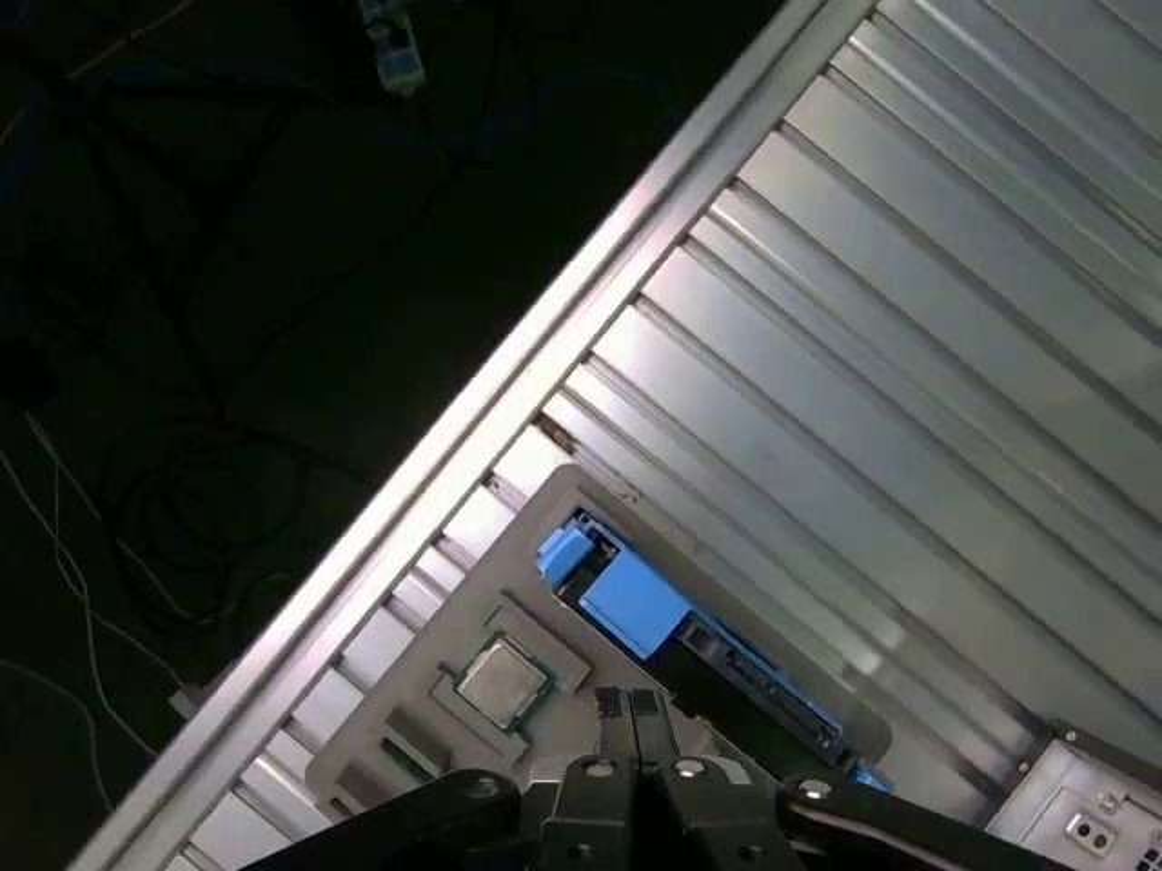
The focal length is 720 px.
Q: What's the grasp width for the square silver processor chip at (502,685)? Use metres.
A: Approx. 0.034 m.
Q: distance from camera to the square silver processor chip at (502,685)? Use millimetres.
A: Approx. 341 mm.
